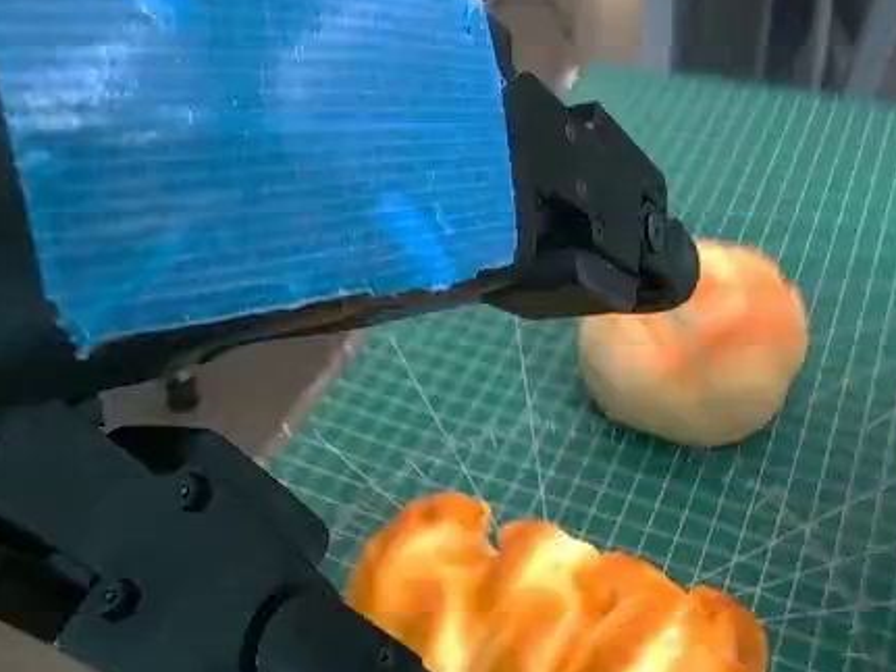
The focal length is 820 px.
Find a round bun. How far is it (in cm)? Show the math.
Pixel: (699, 340)
Endpoints: (607, 417), (796, 289)
Size in pixels = sqrt((796 - 607)^2 + (417 - 289)^2) = 228 px
Real size: about 7.9 cm
Distance from the camera = focal length * real size / size in pixels = 820 * 7.9 / 228 = 28.4 cm
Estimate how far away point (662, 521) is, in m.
0.269
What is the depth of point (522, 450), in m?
0.292
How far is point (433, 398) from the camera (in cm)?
31.1
